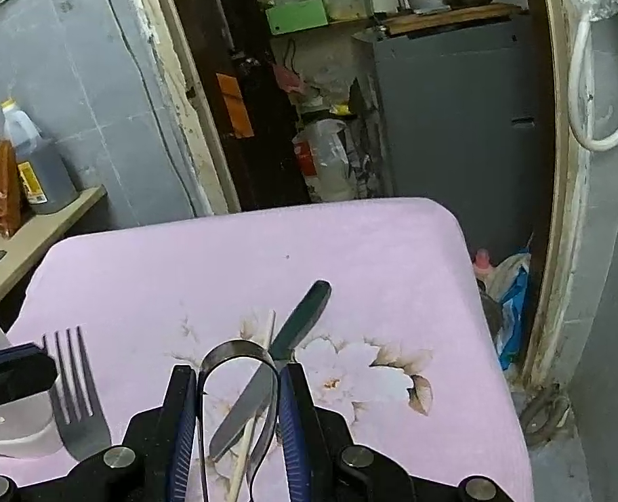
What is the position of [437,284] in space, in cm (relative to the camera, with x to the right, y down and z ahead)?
(10.9, 2.7, 34.1)

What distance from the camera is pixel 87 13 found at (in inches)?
23.18

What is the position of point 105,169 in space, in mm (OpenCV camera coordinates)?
(-410, -174, 769)

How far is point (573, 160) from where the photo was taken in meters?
0.67

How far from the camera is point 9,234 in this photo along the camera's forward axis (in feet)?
2.21

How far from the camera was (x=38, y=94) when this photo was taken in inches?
26.69

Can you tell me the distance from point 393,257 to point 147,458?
0.33 m

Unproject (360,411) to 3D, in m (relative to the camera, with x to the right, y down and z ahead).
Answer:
(0.036, 0.104, 0.259)

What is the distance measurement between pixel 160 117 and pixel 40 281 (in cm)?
40.2

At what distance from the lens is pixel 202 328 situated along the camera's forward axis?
0.36 meters

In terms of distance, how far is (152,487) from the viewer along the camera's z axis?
0.07m

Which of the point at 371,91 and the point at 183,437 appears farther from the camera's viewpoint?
the point at 371,91

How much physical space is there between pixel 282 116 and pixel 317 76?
454mm

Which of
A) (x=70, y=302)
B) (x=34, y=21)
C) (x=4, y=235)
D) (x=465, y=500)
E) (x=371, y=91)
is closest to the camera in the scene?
(x=465, y=500)

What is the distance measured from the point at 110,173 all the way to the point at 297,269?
0.57m

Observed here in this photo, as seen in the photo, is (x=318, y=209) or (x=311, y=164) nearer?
(x=318, y=209)

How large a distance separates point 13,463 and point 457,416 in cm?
34.0

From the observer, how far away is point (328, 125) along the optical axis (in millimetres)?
1698

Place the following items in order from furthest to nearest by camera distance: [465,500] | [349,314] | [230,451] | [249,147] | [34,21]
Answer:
[249,147], [34,21], [349,314], [230,451], [465,500]

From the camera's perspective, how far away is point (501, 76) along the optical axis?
94.2cm

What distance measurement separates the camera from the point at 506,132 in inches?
40.33

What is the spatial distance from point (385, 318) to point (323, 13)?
1648 millimetres
